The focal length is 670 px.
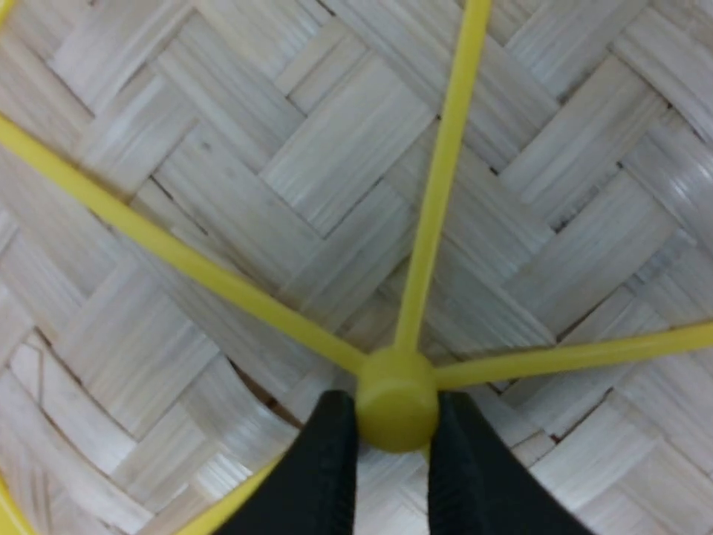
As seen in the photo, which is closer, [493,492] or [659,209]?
[493,492]

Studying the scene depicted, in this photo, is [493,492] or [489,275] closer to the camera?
[493,492]

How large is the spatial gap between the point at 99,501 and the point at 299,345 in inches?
2.11

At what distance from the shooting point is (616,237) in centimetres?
11.4

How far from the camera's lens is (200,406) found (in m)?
0.13

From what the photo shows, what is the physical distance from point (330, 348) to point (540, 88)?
5.7cm

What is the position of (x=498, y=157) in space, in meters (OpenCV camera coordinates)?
(0.024, -0.019, 0.114)

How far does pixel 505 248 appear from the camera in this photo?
11.6 centimetres

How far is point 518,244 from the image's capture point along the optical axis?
116 mm

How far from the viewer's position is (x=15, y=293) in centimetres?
12.8

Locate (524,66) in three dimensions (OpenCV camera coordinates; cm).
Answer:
(2.8, -3.3, 11.1)

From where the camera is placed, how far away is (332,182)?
4.57 inches

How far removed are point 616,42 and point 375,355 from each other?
0.07 metres

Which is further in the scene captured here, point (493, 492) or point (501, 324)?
point (501, 324)

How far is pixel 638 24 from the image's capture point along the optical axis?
0.11 metres

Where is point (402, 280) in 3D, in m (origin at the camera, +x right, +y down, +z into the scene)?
(0.008, 0.002, 0.117)

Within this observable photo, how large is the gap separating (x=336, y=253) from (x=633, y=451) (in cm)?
6.7

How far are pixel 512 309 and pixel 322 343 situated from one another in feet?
0.11

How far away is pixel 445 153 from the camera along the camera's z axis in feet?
0.37

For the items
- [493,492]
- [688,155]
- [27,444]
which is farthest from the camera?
[27,444]

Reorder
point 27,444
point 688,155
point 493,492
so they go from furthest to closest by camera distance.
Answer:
point 27,444, point 688,155, point 493,492

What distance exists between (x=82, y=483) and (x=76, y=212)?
0.05 meters

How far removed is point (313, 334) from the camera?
11.9cm
